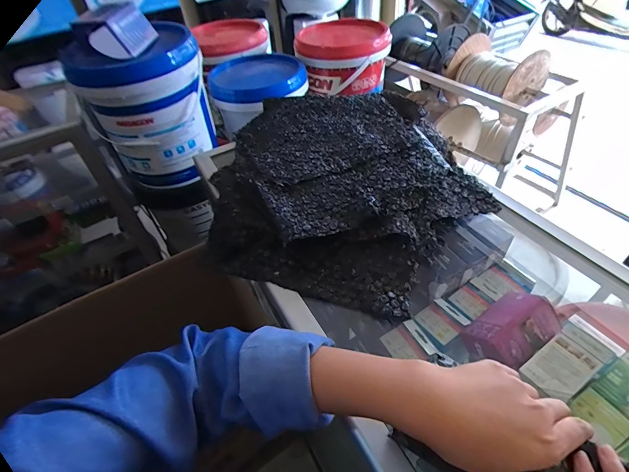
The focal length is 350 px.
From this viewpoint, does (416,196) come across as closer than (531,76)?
Yes

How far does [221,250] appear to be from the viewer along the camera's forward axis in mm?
507

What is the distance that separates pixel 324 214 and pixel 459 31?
1451 millimetres

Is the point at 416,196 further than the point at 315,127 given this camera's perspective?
No

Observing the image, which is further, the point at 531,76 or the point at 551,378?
the point at 531,76

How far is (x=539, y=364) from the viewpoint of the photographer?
16.61 inches

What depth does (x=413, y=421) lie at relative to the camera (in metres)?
0.226

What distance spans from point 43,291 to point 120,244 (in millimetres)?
337

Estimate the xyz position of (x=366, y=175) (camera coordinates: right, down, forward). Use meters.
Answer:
(0.079, -0.093, 0.528)

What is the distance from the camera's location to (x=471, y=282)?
22.62 inches

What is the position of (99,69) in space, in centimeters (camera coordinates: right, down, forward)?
(-48.2, -37.5, 77.6)

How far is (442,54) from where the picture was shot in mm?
1495

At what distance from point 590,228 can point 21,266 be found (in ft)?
8.930

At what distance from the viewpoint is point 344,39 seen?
126.3 cm

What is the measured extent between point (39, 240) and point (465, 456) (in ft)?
4.595

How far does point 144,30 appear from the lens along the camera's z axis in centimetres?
78.8

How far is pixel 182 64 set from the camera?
79.6 cm

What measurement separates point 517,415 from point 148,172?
39.03 inches

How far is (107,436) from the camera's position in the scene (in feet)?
0.755

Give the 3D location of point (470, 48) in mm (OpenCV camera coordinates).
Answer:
(635, -760, 1404)

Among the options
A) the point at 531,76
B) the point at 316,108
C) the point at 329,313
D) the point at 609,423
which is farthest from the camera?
the point at 531,76

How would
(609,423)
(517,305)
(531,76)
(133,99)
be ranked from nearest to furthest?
1. (609,423)
2. (517,305)
3. (133,99)
4. (531,76)

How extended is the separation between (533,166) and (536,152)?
7.9 centimetres
